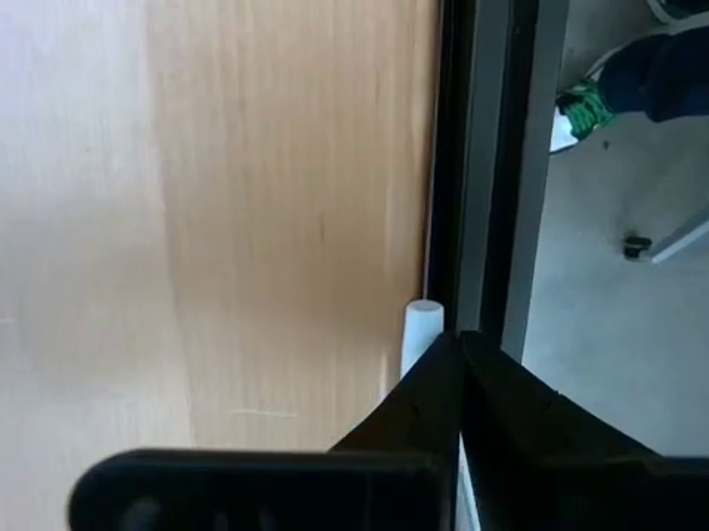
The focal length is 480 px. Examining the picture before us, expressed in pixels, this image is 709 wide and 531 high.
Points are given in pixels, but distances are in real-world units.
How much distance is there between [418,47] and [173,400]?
8.5cm

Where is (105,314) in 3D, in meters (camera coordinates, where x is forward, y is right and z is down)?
(0.093, -0.046, 0.009)

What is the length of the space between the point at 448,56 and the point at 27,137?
0.075 m

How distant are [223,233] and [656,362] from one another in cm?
139.9

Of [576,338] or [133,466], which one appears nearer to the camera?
[133,466]

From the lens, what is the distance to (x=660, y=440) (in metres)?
1.278

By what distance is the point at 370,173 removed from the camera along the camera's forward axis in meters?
0.095

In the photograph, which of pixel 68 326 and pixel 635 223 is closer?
pixel 68 326

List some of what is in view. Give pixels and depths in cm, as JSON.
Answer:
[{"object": "white stick", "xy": [423, 320], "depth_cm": 10.4}, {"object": "black frame rail", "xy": [489, 176], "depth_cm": 9.8}]

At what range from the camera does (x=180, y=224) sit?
0.090 m

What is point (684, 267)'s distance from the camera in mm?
1119

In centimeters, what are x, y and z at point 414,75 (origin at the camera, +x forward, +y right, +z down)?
(9.1, 1.2, -3.6)

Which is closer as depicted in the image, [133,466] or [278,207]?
[133,466]

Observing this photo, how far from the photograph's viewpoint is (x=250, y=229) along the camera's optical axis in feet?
0.306

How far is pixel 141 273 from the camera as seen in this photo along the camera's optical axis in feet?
0.301

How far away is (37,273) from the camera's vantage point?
3.52 inches

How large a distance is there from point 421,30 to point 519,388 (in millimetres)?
67

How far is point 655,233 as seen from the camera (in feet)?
3.521
